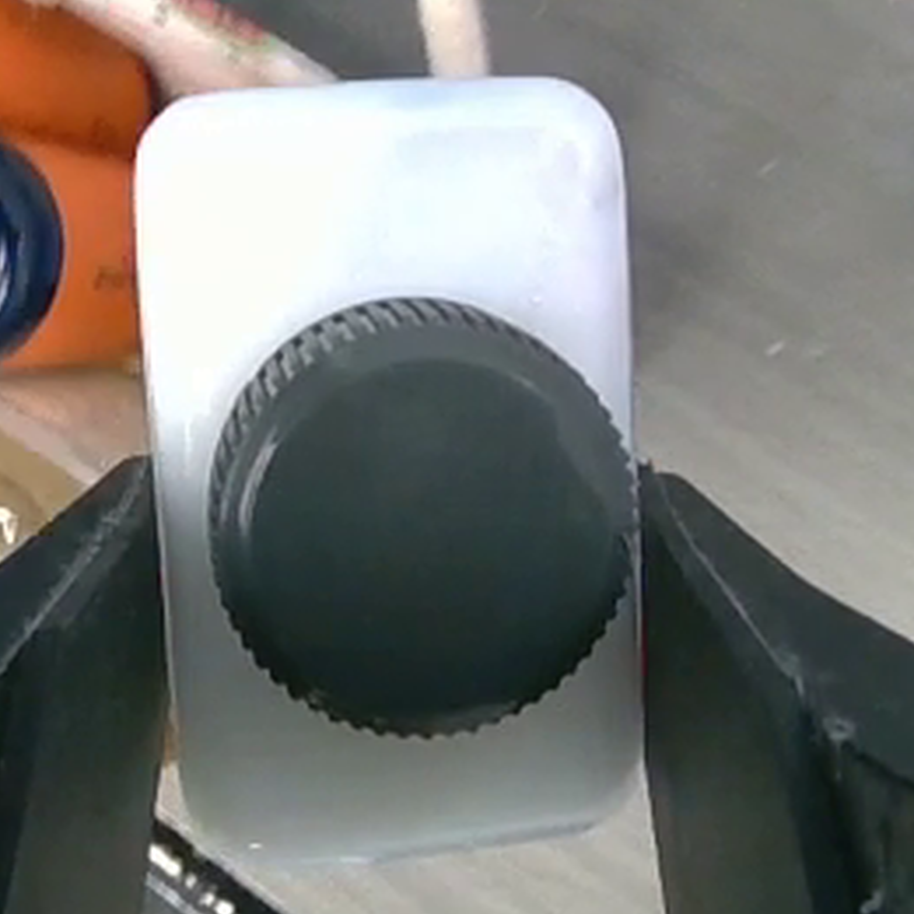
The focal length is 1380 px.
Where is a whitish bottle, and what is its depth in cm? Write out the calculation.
Pixel: (376, 190)
Opposite edges: (376, 81), (415, 851)
Size in pixels = sqrt((415 - 376)^2 + (851 - 81)^2) = 771 px
Physical size ≈ 7.3 cm
Distance from the camera = focal length * physical size / size in pixels = 1380 * 7.3 / 771 = 13.1 cm
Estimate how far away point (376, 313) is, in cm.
11.7
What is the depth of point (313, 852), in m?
0.133
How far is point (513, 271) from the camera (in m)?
0.124
